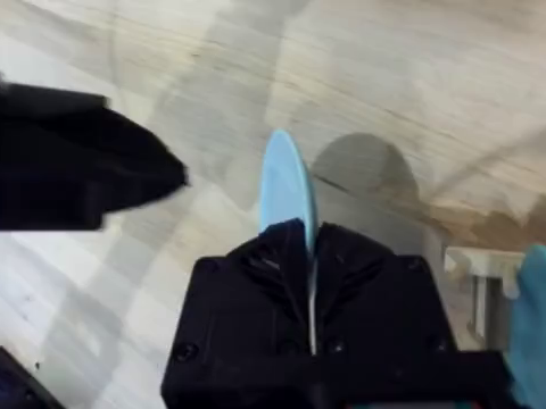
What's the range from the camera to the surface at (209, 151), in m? Roughly 0.380 metres from the viewpoint.
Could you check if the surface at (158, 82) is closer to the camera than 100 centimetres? yes
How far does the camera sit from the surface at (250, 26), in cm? Approximately 34.7 centimetres.
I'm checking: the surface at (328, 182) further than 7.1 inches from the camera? yes
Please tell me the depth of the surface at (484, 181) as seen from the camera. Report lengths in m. Approximately 0.263 metres.
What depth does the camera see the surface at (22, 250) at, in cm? About 54.3 centimetres from the camera.
